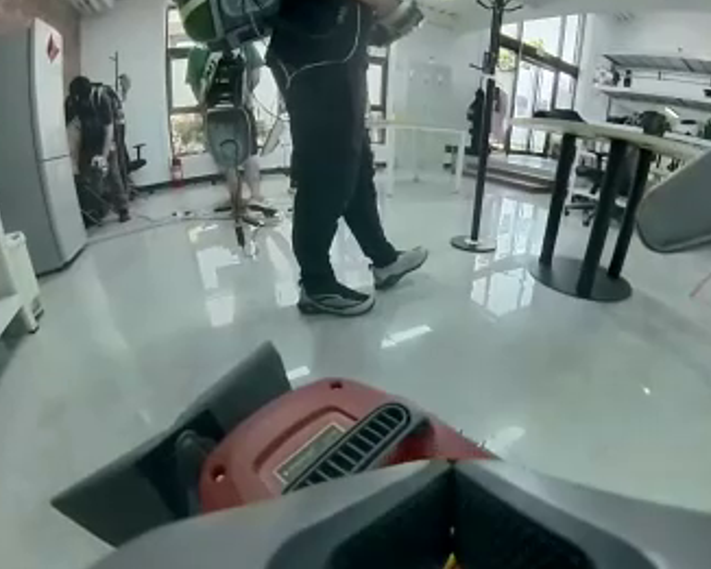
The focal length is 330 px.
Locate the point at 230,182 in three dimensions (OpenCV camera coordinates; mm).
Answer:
(-948, -757, 2499)

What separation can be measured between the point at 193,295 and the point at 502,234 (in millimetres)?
1805

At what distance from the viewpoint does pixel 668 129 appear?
2.17m

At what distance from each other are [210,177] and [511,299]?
4.64m

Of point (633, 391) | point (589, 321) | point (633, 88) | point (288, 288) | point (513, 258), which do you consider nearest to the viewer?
point (633, 391)

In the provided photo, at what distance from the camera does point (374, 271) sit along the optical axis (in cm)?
136.1

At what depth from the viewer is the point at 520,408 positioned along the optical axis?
70.3cm

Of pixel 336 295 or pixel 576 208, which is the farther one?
pixel 576 208

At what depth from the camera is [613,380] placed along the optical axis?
730 mm

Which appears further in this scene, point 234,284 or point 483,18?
point 483,18

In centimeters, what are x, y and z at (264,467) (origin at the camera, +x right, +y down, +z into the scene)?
(-6.5, 11.9, 20.8)

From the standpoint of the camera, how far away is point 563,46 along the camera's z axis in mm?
4038

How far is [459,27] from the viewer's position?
4.40 meters

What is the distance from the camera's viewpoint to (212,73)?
204.0 cm

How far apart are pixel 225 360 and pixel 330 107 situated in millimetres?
782

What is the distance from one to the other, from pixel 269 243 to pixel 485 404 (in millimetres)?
1598

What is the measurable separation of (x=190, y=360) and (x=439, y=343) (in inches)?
30.14

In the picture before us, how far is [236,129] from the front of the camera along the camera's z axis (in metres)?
2.19

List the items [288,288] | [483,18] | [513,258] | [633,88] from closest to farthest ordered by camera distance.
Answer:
[288,288] → [513,258] → [633,88] → [483,18]

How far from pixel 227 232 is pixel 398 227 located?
44.44 inches

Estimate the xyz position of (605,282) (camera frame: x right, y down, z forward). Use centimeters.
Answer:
(117.9, -3.1, 128.4)

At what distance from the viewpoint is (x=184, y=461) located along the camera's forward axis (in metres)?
0.24
